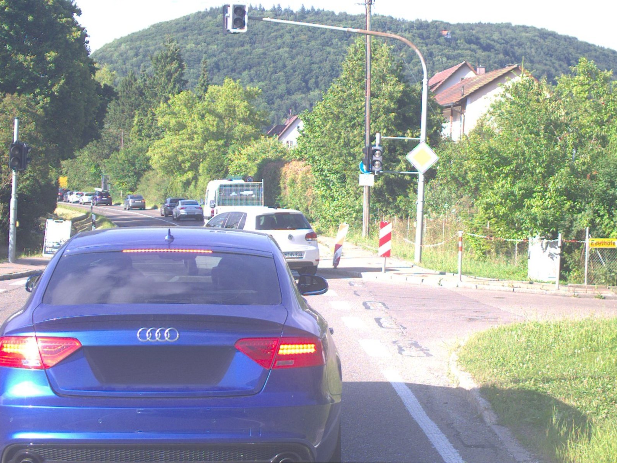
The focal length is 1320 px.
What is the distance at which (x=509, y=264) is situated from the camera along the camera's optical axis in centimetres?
3351

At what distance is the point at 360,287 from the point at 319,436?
1892cm

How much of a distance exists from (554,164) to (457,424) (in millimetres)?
20212

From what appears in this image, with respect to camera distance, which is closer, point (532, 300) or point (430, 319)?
point (430, 319)

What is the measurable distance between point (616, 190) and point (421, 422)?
20571 mm

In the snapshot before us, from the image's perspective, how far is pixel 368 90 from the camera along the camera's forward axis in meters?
55.0

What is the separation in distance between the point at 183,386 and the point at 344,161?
1970 inches

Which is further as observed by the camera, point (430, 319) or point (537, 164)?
point (537, 164)

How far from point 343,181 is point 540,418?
50605mm

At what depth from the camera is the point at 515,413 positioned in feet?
31.4

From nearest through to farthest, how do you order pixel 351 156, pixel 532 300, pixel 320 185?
pixel 532 300 < pixel 351 156 < pixel 320 185

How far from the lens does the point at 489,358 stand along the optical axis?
41.1 ft

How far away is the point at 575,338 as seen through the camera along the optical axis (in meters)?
14.6

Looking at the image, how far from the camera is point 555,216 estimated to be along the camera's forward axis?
94.1ft

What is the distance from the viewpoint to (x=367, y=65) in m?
55.4

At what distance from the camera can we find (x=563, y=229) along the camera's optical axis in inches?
1139

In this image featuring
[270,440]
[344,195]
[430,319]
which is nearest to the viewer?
[270,440]

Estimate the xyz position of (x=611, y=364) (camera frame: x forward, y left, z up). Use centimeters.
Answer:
(1202, -275, -120)

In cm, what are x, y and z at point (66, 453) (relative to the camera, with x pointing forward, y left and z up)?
(598, 109, -100)

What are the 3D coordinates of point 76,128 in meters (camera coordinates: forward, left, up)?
(74.16, 13.04, 5.73)

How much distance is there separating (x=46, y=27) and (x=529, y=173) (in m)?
46.9

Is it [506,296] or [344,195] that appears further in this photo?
[344,195]

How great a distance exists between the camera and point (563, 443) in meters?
8.16
